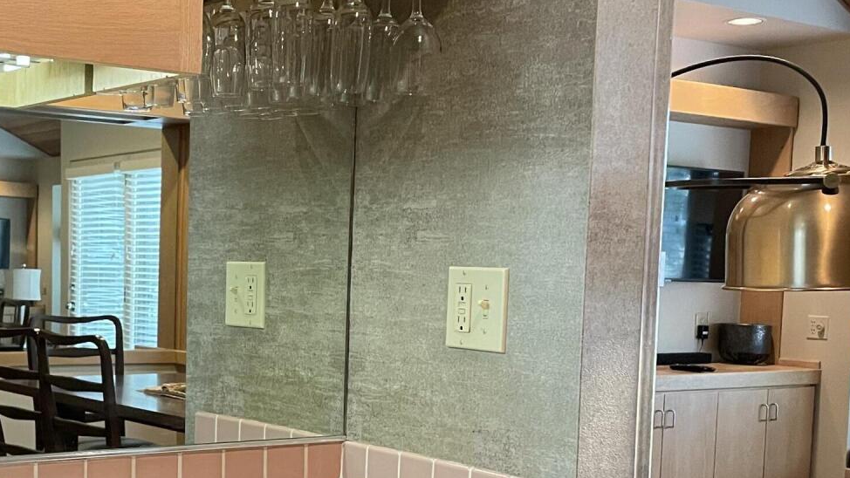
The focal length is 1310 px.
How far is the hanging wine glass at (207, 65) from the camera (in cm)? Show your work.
Opposite edges: (205, 10), (202, 113)
True size ~ 14.9 cm
Size in the image = sqrt((205 - 202)**2 + (113 - 10)**2) = 103 px
Distance from the camera = focal length * true size / size in the image = 1310 * 14.9 / 103 = 189.5 cm
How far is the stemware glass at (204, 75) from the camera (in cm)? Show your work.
Opposite edges: (204, 11), (200, 112)
True size ~ 14.8 cm
Size in the image = sqrt((204 - 200)**2 + (112 - 11)**2) = 101 px
Distance from the camera = focal length * true size / size in the image = 1310 * 14.8 / 101 = 192.0 cm
